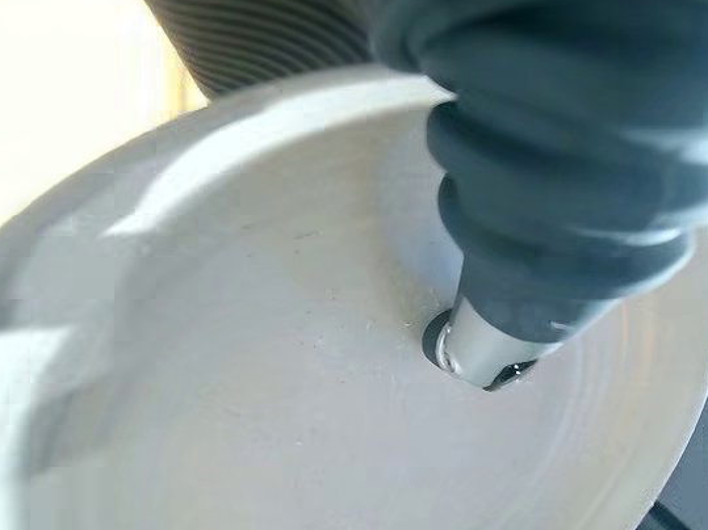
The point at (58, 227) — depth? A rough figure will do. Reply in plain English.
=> About 71 mm from the camera.
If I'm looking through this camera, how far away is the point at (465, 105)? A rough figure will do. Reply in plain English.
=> The depth is 68 mm.
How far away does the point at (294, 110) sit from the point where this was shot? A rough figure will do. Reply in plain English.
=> 77 mm.
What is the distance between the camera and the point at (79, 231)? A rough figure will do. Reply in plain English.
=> Looks like 73 mm.
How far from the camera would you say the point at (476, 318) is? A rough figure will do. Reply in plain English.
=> About 92 mm from the camera.
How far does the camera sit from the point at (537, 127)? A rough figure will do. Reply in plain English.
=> Its depth is about 62 mm.
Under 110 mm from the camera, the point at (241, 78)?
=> no
